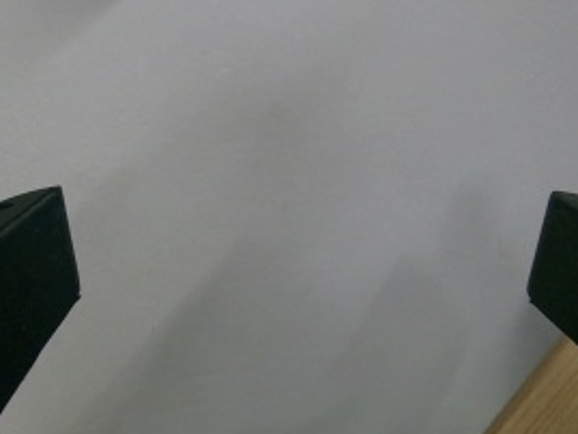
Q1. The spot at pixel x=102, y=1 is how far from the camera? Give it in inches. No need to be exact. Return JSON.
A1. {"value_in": 7}

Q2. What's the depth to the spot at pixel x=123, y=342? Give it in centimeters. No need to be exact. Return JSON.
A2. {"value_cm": 13}

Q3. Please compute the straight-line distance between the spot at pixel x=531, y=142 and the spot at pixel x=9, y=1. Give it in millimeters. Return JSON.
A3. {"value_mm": 198}

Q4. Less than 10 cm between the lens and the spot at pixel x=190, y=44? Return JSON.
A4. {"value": false}

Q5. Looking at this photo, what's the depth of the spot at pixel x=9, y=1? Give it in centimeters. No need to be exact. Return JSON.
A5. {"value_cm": 18}

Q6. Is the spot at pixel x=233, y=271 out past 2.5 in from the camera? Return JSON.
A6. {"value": true}

